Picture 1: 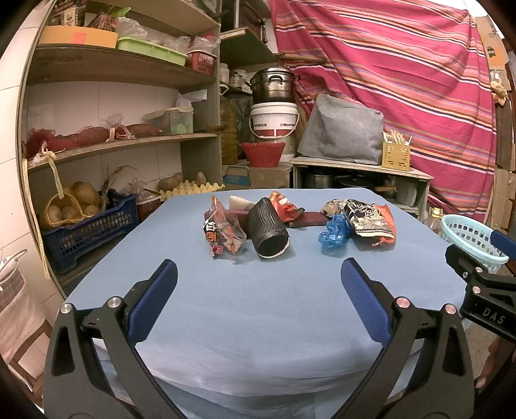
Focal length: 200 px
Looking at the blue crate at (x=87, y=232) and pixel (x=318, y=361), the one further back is the blue crate at (x=87, y=232).
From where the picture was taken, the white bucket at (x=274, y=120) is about 109 centimetres away.
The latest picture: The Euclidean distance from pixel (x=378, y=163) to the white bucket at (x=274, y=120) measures 63 centimetres.
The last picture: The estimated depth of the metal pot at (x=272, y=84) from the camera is 101 centimetres.
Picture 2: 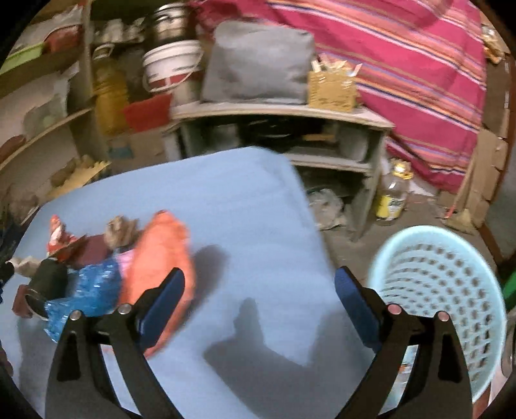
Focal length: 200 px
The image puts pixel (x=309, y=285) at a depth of 18 centimetres.
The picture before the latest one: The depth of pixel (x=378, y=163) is 88 centimetres.
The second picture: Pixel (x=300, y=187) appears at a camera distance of 37 centimetres.
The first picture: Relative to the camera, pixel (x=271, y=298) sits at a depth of 23 centimetres.
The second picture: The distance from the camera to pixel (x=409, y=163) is 90 centimetres.
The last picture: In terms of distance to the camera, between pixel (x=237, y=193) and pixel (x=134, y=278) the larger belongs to pixel (x=237, y=193).
